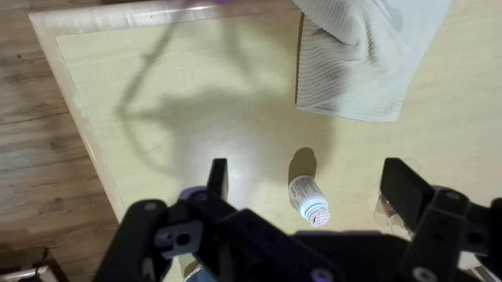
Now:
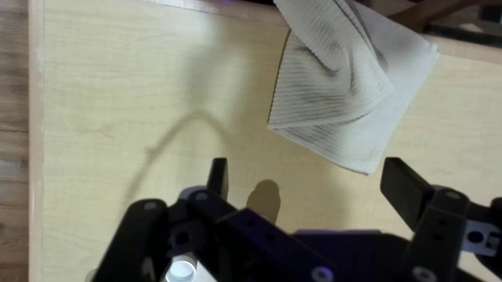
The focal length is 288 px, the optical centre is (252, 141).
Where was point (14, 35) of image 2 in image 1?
out of view
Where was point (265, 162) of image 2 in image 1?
[299, 135]
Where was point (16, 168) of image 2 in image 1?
[48, 151]
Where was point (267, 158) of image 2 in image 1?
[300, 131]
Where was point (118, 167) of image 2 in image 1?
[177, 172]
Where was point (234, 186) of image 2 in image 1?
[276, 161]
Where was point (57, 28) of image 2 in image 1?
[84, 74]
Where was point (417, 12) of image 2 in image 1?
out of view
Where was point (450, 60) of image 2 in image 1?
out of view
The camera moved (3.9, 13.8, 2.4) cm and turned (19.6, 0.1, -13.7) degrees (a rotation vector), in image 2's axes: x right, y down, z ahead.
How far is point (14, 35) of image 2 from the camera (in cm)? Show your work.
Match in image 1: out of view, so can't triangulate
Depth: about 104.5 cm
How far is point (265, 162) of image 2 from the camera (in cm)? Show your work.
Match in image 1: (299, 135)
Lens distortion: small
With the camera's turn undone = (299, 135) rotated by (-19.6, -0.1, 13.7) degrees = (289, 248)
Disparity in y = 248 - 162 = 86 px
Pixels from centre = 248 - 141 = 107 px
Depth = (focal length * move down - pixels from centre * move ahead) / disparity = (288 * 13.8 - 107 * 2.4) / 86 = (3974.4 - 256.8) / 86 = 3717.6 / 86 = 43.2 cm
